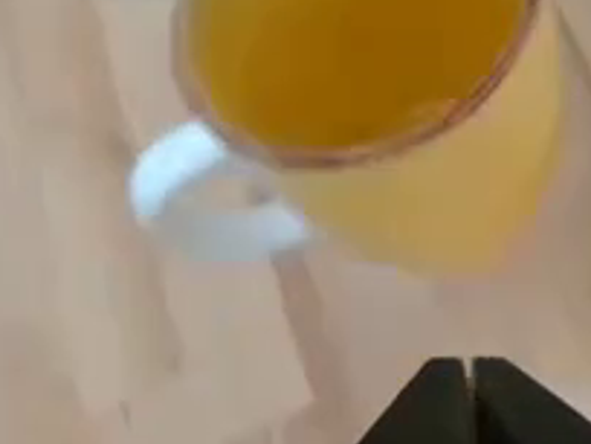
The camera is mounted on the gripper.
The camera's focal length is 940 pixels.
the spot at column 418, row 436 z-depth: 0.082 metres
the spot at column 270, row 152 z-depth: 0.200 metres
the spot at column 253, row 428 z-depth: 0.343 metres
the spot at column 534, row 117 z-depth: 0.211 metres
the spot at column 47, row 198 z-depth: 0.424 metres
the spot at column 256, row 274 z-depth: 0.364 metres
